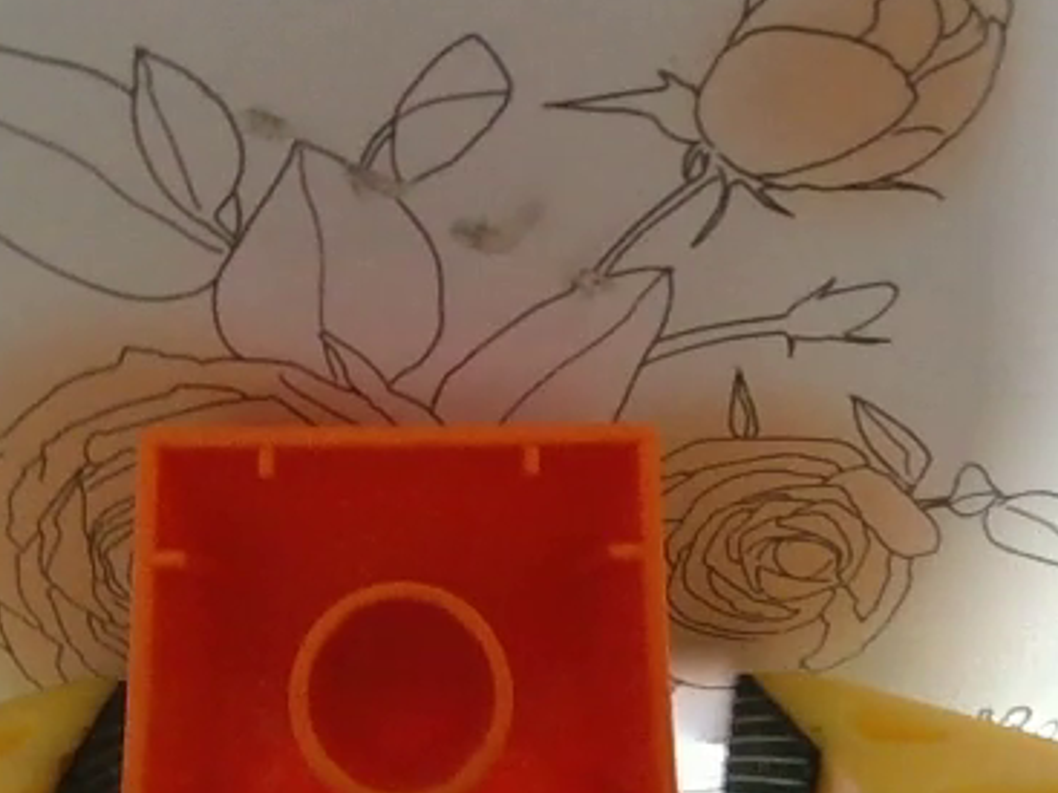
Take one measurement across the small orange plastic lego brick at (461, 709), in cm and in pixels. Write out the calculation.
Physical span ≈ 3.1 cm
Opposite edges: (131, 709), (667, 709)
Apparent span = 667 - 131 = 536 px
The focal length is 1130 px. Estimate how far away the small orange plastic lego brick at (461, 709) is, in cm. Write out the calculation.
Depth = focal length · physical span / apparent span = 1130 · 3.1 / 536 = 6.5 cm
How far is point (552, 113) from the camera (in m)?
0.070
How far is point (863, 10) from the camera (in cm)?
6.7
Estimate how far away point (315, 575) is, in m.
0.073
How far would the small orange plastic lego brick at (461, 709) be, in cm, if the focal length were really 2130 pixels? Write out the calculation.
Depth = focal length · physical span / apparent span = 2130 · 3.1 / 536 = 12.3 cm
